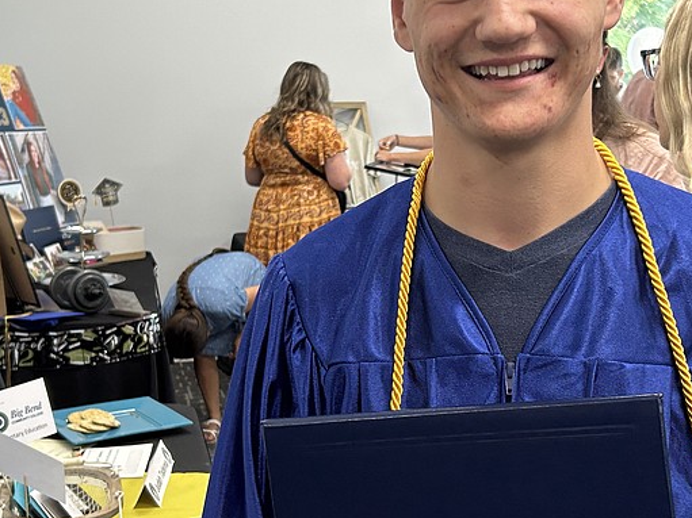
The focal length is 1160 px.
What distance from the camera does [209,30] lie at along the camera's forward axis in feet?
22.5

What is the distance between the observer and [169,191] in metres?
6.96

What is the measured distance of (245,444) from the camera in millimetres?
1064

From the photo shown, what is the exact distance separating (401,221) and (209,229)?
601cm

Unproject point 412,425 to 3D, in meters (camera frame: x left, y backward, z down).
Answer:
(-0.05, -0.85, 0.12)

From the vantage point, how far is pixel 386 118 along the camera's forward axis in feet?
23.7

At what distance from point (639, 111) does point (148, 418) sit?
2.08 metres

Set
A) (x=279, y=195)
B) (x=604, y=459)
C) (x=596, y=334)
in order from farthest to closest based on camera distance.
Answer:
1. (x=279, y=195)
2. (x=596, y=334)
3. (x=604, y=459)

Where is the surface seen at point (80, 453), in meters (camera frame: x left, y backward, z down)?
(0.57, -2.50, 0.42)

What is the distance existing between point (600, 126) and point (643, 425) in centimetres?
168

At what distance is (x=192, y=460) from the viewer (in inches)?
101

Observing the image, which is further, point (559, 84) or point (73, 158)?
point (73, 158)

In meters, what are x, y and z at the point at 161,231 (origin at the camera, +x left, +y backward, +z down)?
(1.09, -7.00, -0.16)

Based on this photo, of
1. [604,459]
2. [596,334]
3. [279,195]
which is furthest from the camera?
[279,195]

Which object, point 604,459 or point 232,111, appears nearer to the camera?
point 604,459

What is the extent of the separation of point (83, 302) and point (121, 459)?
52.4 inches

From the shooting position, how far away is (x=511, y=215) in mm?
1014

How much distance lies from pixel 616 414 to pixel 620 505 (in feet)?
0.23

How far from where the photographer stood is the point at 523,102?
93 centimetres

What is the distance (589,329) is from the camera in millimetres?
978

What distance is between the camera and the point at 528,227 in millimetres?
1017

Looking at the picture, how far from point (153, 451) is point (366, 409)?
1.61 meters
